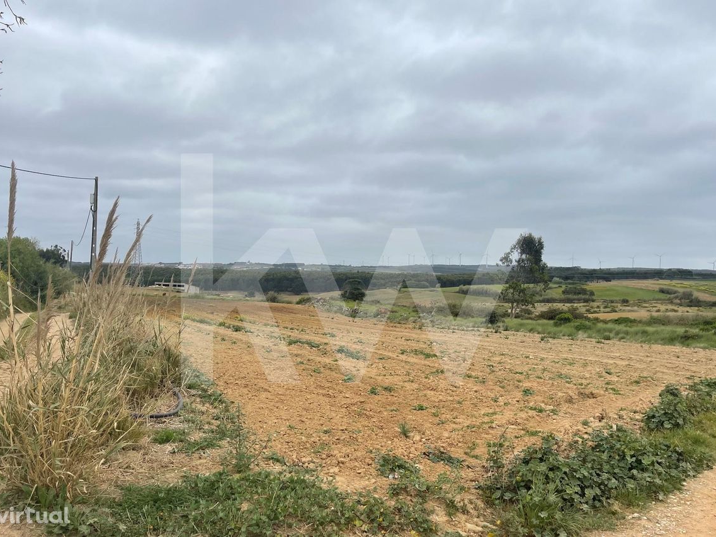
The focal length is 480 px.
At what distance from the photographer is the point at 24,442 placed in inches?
113

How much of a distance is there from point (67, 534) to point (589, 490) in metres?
3.58

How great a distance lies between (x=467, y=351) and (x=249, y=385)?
679cm

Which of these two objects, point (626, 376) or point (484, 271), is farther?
point (484, 271)

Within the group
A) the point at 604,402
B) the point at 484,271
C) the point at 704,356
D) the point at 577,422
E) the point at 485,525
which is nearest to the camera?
the point at 485,525

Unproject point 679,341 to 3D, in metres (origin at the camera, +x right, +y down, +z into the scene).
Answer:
(11.15, 2.54, 16.58)

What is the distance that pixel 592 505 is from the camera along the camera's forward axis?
365 cm

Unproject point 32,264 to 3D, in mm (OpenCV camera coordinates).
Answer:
(-15625, -169, 22728)

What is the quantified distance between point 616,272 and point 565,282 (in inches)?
536

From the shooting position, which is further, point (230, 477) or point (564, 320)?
point (564, 320)

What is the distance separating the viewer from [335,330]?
51.3 feet

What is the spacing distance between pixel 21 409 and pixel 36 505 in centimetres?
58

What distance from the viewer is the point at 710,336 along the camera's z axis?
17.1 m

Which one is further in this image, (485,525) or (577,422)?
(577,422)

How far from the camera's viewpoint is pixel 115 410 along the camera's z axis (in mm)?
3650

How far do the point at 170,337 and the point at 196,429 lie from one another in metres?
2.00

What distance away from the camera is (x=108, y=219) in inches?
127

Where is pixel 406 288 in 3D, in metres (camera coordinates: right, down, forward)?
(1.98, 0.81, 19.47)

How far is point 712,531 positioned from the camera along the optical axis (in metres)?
3.40

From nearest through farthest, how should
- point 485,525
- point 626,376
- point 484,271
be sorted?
1. point 485,525
2. point 626,376
3. point 484,271

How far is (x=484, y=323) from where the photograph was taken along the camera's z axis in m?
22.0

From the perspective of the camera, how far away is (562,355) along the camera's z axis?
39.7ft

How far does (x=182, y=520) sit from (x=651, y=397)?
23.8 feet
